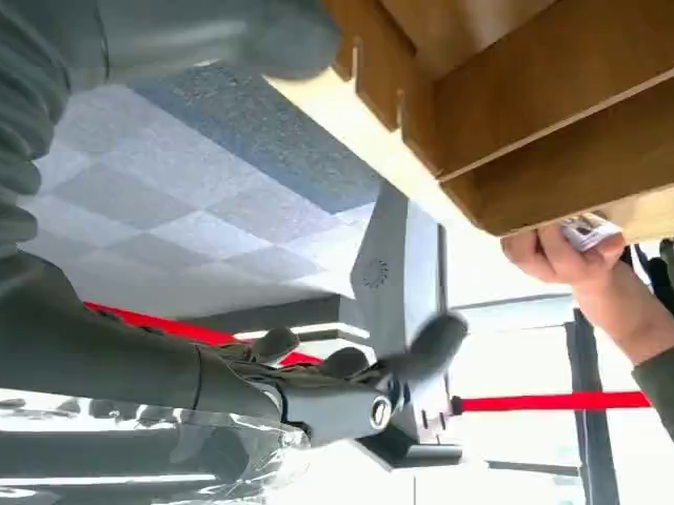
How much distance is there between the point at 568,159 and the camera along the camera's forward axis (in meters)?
0.175

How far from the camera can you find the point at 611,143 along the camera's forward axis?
0.165m

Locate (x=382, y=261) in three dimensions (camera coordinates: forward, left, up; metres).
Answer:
(1.368, -0.138, -0.027)

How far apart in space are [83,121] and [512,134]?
1.836 metres

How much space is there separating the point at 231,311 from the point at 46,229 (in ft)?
5.539

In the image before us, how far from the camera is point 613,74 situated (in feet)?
0.468

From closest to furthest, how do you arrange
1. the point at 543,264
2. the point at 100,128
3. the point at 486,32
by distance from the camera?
the point at 486,32 → the point at 543,264 → the point at 100,128

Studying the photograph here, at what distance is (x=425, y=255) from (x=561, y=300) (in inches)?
84.54

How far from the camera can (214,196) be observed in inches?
83.34

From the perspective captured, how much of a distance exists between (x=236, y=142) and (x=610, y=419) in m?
2.701

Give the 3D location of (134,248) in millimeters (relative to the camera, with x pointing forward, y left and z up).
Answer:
(2741, 1211, 21)

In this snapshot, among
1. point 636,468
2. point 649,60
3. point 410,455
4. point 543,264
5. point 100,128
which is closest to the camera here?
point 649,60

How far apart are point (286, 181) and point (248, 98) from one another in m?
0.520

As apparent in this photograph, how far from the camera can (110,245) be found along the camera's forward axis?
271.2cm

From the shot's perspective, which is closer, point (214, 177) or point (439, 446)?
point (439, 446)

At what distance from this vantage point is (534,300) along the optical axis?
3.193m

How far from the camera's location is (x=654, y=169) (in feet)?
0.496

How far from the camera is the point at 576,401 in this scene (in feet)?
4.274

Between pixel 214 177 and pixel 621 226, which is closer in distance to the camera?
pixel 621 226

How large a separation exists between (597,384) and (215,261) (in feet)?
8.625

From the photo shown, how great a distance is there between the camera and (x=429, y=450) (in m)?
1.124

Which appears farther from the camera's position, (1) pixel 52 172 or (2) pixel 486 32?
(1) pixel 52 172

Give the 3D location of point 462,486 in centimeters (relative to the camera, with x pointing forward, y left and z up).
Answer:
(329.2, -92.4, -171.9)
